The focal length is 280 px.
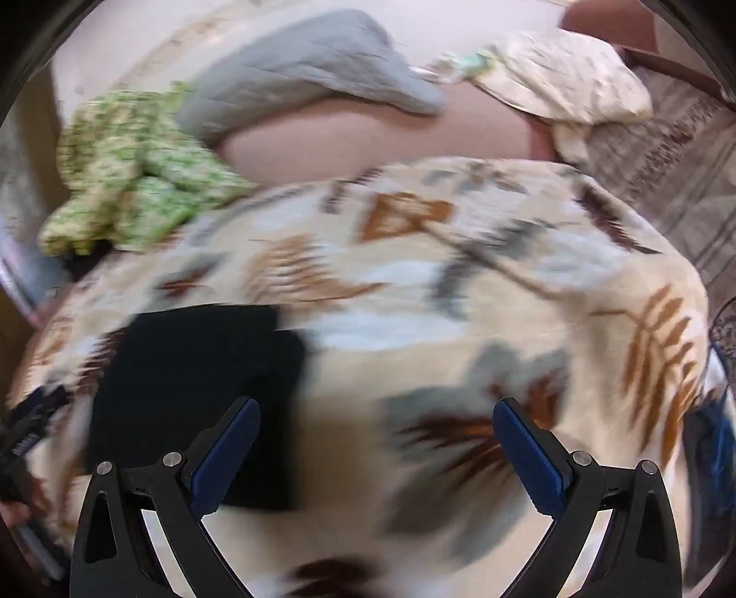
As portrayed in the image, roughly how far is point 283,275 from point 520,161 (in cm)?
47.4

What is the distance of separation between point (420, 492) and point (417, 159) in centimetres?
51.6

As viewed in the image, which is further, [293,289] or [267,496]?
[293,289]

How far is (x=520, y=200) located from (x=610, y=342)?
260 mm

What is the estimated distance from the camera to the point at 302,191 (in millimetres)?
443

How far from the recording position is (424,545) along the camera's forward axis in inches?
4.47

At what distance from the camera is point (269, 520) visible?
13.0 centimetres

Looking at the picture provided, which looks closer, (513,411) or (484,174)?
(513,411)

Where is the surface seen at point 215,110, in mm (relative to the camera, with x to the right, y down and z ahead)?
(-319, -410, 383)

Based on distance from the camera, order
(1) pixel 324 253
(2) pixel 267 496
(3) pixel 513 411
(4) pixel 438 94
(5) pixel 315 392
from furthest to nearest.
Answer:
1. (4) pixel 438 94
2. (1) pixel 324 253
3. (5) pixel 315 392
4. (2) pixel 267 496
5. (3) pixel 513 411

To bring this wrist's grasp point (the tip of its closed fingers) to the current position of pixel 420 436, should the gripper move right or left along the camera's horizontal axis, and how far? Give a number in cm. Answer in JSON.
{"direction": "right", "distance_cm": 2.6}

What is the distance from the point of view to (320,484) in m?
0.145

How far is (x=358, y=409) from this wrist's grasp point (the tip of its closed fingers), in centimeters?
5.6

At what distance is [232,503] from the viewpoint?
136mm

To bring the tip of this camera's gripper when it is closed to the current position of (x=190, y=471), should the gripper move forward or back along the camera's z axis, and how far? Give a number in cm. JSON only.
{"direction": "back", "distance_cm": 7.1}

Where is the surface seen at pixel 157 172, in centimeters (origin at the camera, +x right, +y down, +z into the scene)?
(-44.1, -29.3, 38.9)

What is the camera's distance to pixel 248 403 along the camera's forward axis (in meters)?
0.099

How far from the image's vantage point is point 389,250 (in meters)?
0.292

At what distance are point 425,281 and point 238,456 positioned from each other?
210mm

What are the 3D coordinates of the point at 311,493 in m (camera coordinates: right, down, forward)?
(-0.038, 0.105, 0.141)

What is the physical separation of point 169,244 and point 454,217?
18.46 inches

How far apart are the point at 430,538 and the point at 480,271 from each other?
222 mm

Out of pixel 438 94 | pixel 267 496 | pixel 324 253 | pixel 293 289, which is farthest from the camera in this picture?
pixel 438 94

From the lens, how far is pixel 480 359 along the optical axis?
190mm

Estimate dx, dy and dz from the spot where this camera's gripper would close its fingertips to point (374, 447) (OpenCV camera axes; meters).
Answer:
(-0.002, 0.043, 0.029)

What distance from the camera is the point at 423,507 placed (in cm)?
12.9

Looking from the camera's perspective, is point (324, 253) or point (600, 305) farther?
point (324, 253)
